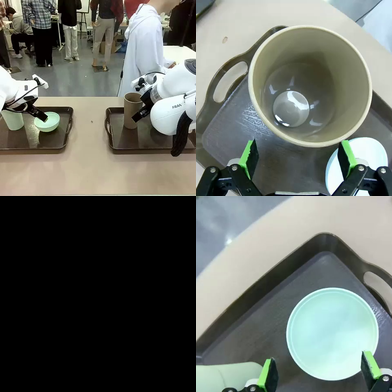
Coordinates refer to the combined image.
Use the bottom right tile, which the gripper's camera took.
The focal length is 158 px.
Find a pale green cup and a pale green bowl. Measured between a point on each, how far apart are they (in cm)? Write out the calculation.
Pale green cup: at (216, 382), depth ≈ 12.6 cm
Pale green bowl: at (331, 333), depth ≈ 22.5 cm
Gap in the image plane ≈ 13.1 cm
Depth gap = 22.5 − 12.6 = 9.9 cm
Distance = √(gap in the image plane² + depth gap²) = √(13.1² + 9.9²) = 16.4 cm
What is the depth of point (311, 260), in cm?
26.8
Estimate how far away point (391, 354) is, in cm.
21.3
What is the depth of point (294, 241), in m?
0.285
